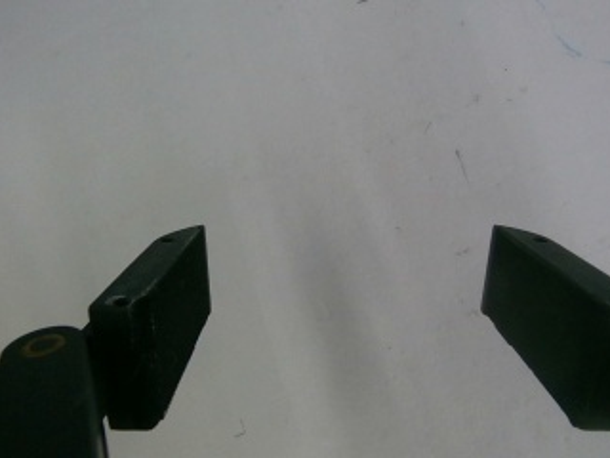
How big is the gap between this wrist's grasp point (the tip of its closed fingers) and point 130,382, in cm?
6.1

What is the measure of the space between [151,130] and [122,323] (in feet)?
0.485

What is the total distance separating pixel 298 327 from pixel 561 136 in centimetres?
14.5

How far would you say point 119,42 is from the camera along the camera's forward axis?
19.8 centimetres

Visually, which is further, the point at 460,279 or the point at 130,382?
the point at 460,279

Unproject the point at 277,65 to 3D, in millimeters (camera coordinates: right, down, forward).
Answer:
(-13, -76, 192)

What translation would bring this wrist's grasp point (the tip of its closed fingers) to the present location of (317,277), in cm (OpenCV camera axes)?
(-0.4, 1.5, 7.3)

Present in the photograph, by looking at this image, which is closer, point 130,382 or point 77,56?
point 130,382

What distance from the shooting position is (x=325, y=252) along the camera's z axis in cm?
18.6

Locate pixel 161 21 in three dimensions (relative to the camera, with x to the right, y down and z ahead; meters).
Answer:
(-0.068, -0.099, 0.197)

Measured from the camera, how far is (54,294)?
0.631 feet

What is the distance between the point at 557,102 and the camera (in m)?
0.183

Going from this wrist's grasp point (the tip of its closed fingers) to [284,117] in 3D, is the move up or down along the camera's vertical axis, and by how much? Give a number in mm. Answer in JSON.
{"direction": "up", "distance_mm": 58}

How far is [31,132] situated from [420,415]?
0.727ft

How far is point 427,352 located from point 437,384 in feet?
0.047

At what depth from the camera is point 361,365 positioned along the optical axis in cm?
18.2

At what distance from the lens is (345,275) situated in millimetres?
184

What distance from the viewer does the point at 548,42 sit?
18.5cm

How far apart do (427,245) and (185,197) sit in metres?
0.112

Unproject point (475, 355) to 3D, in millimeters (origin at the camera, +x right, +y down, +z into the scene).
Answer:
(74, 55, 179)

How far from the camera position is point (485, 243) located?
0.596 ft

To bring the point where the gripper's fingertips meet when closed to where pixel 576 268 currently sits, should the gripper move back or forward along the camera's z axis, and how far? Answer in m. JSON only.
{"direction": "back", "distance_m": 0.035}

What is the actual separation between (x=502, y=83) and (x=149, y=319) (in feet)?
0.598

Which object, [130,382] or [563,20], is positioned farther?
[563,20]

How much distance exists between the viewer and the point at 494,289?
0.101 metres
